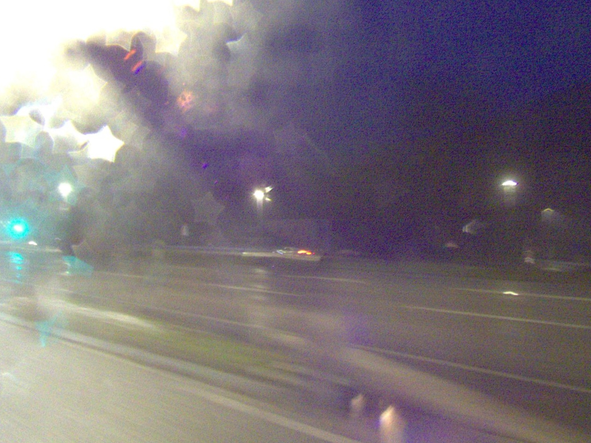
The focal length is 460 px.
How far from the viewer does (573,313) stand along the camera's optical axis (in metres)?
8.58

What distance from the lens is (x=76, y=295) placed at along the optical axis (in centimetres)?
1070

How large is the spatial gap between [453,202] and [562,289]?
10.9 meters

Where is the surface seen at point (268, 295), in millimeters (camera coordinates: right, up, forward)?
(-659, -1696, 10832)

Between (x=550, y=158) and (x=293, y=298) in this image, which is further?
(x=550, y=158)

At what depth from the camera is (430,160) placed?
1935 centimetres

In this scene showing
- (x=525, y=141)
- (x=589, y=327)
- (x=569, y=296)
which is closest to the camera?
(x=589, y=327)

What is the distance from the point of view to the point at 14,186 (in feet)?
31.0

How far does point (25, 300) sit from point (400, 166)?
1659 cm

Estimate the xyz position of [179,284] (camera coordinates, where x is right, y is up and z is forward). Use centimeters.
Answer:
(-339, -180, 1325)

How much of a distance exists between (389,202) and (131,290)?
50.8 ft

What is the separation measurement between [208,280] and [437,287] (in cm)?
667

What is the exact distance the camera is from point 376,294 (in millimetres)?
11064

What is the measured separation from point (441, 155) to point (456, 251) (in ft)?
115

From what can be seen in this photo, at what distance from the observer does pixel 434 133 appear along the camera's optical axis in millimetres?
20839

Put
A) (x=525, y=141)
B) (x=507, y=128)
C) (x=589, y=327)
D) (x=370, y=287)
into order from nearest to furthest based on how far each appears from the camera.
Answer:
1. (x=589, y=327)
2. (x=370, y=287)
3. (x=507, y=128)
4. (x=525, y=141)

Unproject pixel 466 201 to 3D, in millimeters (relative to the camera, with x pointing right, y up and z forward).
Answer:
(7752, 856, 22198)

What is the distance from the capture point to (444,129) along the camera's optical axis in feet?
71.6

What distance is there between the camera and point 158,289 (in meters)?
12.0

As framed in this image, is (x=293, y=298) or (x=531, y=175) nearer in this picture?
(x=293, y=298)

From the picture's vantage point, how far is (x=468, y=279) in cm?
1476

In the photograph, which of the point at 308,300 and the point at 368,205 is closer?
the point at 308,300

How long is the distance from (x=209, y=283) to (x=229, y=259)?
11.6 metres
